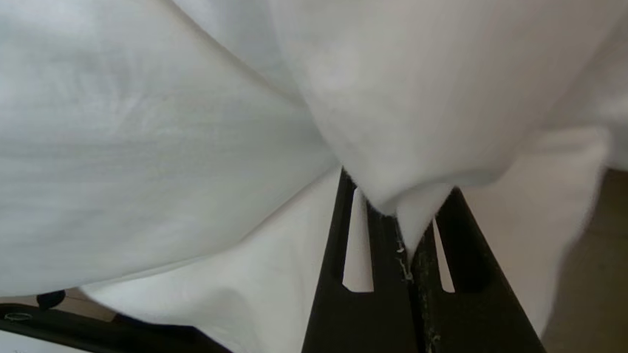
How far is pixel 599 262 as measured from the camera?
596mm

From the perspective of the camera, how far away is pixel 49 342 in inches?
17.45

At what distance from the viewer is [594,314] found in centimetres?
60.1

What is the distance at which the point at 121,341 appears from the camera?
455mm

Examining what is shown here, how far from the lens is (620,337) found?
59.5cm
